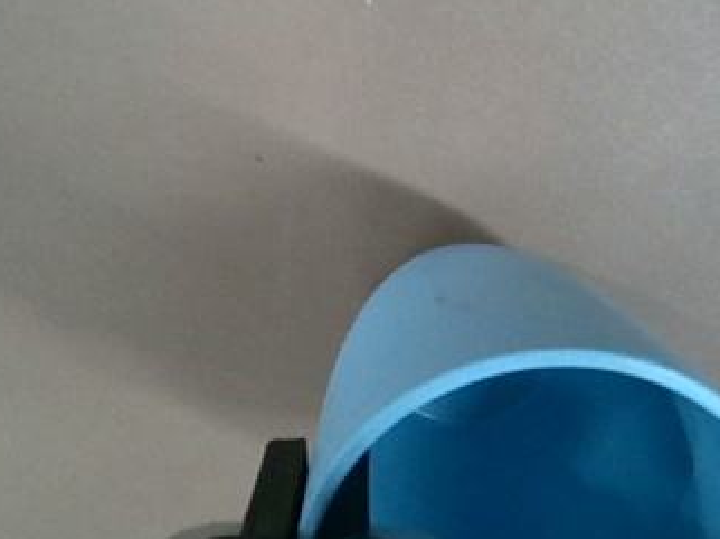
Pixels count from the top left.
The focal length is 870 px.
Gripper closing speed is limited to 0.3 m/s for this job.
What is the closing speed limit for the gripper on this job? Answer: 0.3 m/s
please estimate depth for point (629, 271)
Reply in plain English. Answer: The camera depth at point (629, 271) is 21.9 centimetres.
Is point (665, 448) more in the foreground than point (660, 291)? Answer: yep
please estimate depth for the cup at (517, 323)
Reply in plain English. Answer: From the look of it, the cup at (517, 323) is 13.6 centimetres from the camera.
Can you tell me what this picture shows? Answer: A blue, cup-like container on a plain greyish-beige surface, casting a soft shadow to the left, with a dark gripper finger at the bottom edge.
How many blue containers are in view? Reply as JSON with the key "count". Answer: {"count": 1}
Quick one: depth of point (128, 182)? Reply in plain English. Answer: The distance from the camera to point (128, 182) is 21.5 centimetres.
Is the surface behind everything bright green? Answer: No, it's a plain greyish beige.
